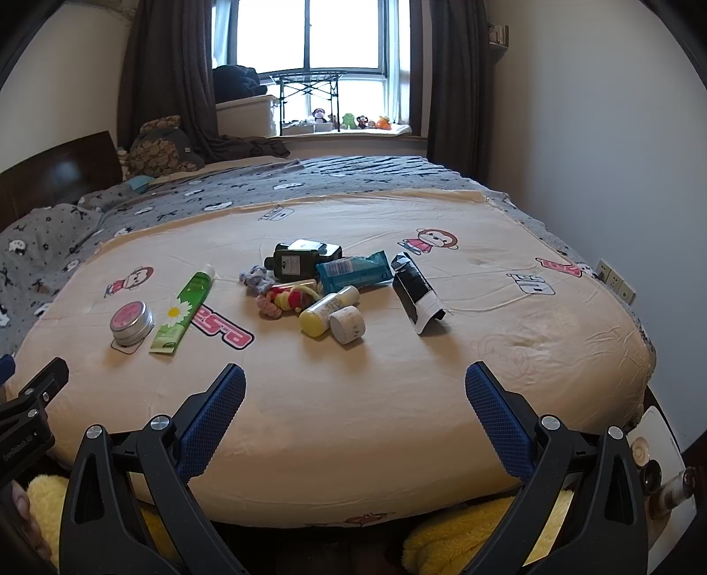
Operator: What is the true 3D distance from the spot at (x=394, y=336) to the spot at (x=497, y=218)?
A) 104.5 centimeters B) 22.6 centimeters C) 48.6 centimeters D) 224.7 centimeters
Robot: C) 48.6 centimeters
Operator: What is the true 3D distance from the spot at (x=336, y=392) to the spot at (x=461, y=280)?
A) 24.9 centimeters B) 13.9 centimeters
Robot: A) 24.9 centimeters
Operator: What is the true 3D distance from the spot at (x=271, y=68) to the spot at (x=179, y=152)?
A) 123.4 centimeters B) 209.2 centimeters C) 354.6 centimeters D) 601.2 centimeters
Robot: A) 123.4 centimeters
